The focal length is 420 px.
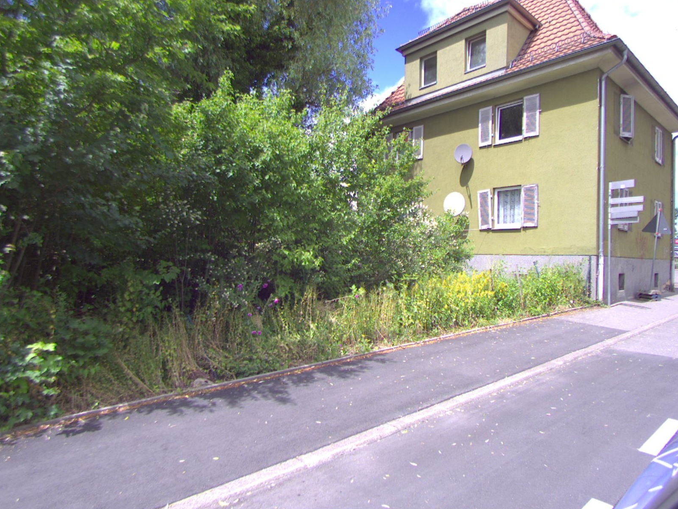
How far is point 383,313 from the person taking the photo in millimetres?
7364

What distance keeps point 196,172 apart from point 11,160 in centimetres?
226

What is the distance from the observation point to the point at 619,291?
1317cm

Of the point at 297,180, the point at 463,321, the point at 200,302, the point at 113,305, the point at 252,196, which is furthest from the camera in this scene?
the point at 463,321

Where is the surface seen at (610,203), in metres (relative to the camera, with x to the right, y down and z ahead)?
(7.92, -1.42, 12.60)

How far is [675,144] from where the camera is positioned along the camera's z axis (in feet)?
59.2

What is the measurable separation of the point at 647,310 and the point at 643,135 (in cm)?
701

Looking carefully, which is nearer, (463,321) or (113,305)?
(113,305)

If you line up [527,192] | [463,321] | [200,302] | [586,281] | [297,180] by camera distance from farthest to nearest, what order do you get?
[527,192] → [586,281] → [463,321] → [297,180] → [200,302]

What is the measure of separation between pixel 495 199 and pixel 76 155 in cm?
1314

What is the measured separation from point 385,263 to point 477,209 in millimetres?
7461

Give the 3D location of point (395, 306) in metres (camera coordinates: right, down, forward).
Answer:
(0.98, 0.88, 7.42)

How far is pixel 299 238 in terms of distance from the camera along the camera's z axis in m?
7.78

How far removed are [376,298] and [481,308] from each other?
2372 millimetres

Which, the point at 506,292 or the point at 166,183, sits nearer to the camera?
the point at 166,183

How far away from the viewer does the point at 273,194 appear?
6.50 meters

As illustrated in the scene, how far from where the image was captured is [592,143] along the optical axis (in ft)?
40.0

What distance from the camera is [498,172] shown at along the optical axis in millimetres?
14252

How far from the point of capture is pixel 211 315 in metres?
5.72

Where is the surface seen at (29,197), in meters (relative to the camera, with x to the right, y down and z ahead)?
(-2.95, -0.52, 3.92)

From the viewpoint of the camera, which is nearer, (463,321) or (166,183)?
(166,183)

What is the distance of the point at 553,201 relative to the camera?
42.6 ft

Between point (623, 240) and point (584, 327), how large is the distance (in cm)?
656
